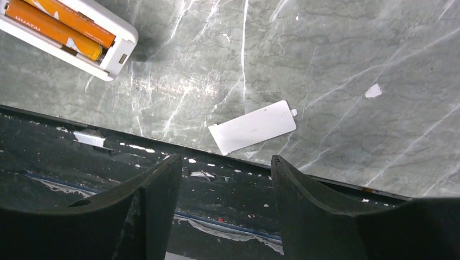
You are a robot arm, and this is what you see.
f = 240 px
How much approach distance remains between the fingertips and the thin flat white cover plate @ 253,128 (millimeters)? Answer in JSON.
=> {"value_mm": 33}
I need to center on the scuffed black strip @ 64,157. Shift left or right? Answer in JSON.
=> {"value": "left"}
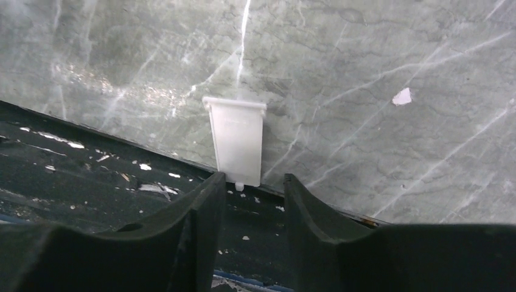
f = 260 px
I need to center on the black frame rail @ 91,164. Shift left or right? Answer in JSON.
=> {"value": "left"}
